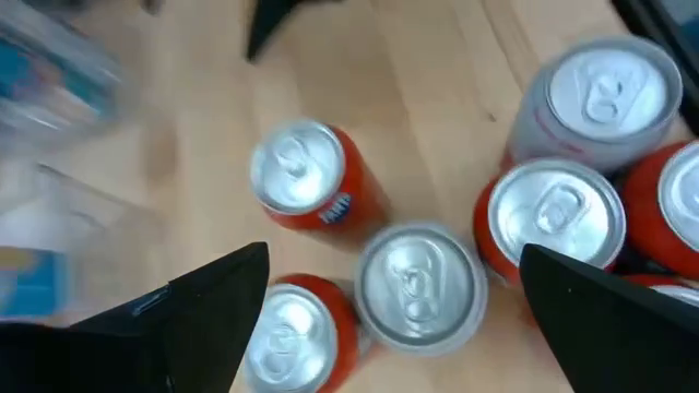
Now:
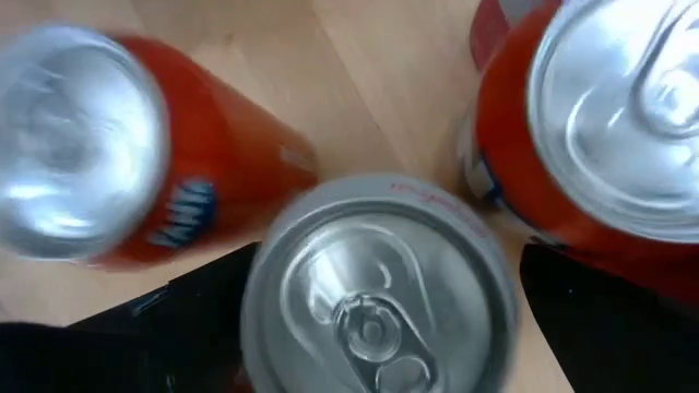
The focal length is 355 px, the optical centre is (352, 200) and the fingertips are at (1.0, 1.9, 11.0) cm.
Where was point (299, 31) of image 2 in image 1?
[395, 130]
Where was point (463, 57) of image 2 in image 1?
[497, 167]
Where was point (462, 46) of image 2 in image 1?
[498, 162]
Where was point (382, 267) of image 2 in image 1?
[428, 258]
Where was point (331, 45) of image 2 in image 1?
[415, 142]
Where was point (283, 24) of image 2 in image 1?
[386, 123]
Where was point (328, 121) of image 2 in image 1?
[403, 187]
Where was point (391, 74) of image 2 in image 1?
[451, 168]
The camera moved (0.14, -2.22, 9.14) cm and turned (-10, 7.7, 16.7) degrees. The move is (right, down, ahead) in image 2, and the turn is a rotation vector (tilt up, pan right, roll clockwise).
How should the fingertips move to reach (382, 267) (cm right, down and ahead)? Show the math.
Same point in image 1: (428, 258)
Lens distortion: small
Corrected for the turn = (428, 258) rotated by (10, -7.7, -16.7) degrees = (383, 179)
Shift in y = 179 - 267 = -88 px
Pixels from centre = 179 - 200 = -21 px
Depth = (focal length · move down - pixels from centre · move ahead) / shift = (355 · (-2.22) - (-21) · 9.14) / (-88) = (-788.1 - (-191.94)) / (-88) = -596.16 / (-88) = 6.8 cm
Right of the camera = (x - centre x) · depth / focal length = (382 - 352) · 6.8 / 355 = 0.6 cm
Down from the camera = (y - centre y) · depth / focal length = (267 - 200) · 6.8 / 355 = 1.3 cm
From the fingertips = (right, down, depth) - fingertips = (0.6, 1.3, 6.8) - (1.0, 1.9, 11.0) = (-0.4, -0.6, -4.2) cm
Is that point where the fingertips would close? no
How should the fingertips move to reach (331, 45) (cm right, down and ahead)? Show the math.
Same point in image 1: (415, 142)
Lens distortion: small
Corrected for the turn = (415, 142) rotated by (10, -7.7, -16.7) degrees = (340, 68)
Shift in y = 68 - 45 = 23 px
Pixels from centre = 68 - 200 = -132 px
Depth = (focal length · move down - pixels from centre · move ahead) / shift = (355 · (-2.22) - (-132) · 9.14) / 23 = (-788.1 - (-1206.48)) / 23 = 418.38 / 23 = 18.2 cm
Right of the camera = (x - centre x) · depth / focal length = (331 - 352) · 18.2 / 355 = -1.1 cm
Down from the camera = (y - centre y) · depth / focal length = (45 - 200) · 18.2 / 355 = -7.9 cm
From the fingertips = (right, down, depth) - fingertips = (-1.1, -7.9, 18.2) - (1.0, 1.9, 11.0) = (-2.1, -9.8, 7.2) cm
Is that point where the fingertips would close? no
